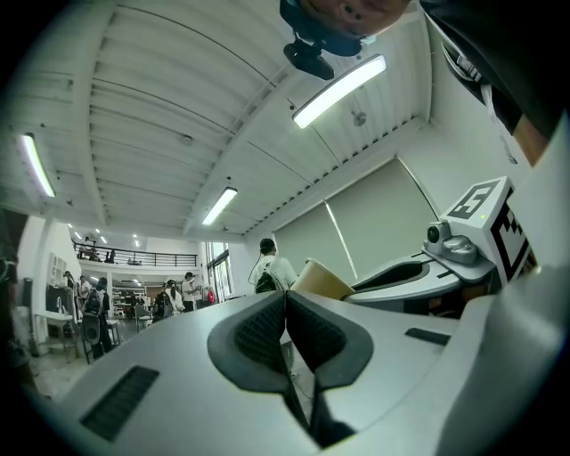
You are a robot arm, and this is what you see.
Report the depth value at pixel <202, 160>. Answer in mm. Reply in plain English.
The distance from the camera to pixel <202, 160> is 1583 millimetres.
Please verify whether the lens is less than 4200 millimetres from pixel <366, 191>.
yes
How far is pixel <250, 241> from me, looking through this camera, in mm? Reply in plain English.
Relative to the camera, pixel <250, 241> sits at a depth of 3549 millimetres.
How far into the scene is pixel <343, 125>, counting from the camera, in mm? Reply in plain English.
Relative to the camera, pixel <343, 125> sits at a depth of 1578 millimetres.
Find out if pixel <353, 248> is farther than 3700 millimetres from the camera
no
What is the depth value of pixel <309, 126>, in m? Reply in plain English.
The depth of pixel <309, 126> is 1.540 metres.
